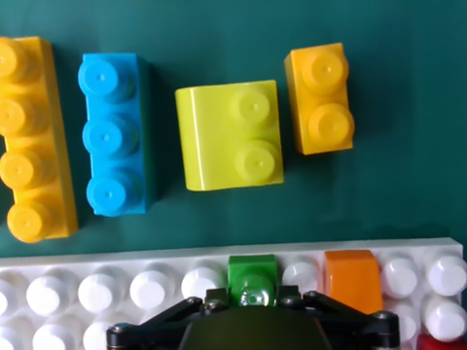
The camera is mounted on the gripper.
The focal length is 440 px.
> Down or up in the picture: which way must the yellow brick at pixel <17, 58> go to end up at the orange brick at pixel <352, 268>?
down
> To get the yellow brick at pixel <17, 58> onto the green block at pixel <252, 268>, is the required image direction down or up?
down
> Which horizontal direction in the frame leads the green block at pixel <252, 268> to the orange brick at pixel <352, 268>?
right
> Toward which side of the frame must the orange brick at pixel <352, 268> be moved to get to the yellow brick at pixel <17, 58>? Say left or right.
left
